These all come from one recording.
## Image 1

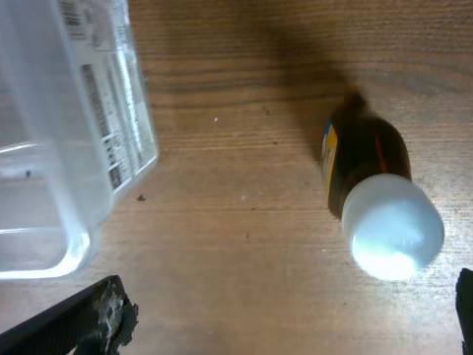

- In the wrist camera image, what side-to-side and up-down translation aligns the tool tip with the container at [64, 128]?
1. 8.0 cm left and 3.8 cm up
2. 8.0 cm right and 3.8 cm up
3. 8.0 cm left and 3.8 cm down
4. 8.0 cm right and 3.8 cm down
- 1. 8.0 cm left and 3.8 cm up
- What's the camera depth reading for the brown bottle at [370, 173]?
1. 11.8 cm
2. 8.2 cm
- 1. 11.8 cm
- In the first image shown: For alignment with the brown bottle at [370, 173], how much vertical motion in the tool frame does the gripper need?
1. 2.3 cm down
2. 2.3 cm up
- 2. 2.3 cm up
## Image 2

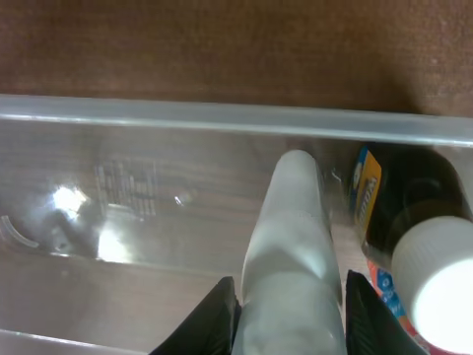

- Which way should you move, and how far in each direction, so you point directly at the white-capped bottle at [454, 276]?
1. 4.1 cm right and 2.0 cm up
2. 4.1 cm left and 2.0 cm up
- 1. 4.1 cm right and 2.0 cm up
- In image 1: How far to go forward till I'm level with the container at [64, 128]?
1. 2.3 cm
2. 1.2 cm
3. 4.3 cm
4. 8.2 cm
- 3. 4.3 cm
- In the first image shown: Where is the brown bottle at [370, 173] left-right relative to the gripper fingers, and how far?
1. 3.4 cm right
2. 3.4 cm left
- 1. 3.4 cm right
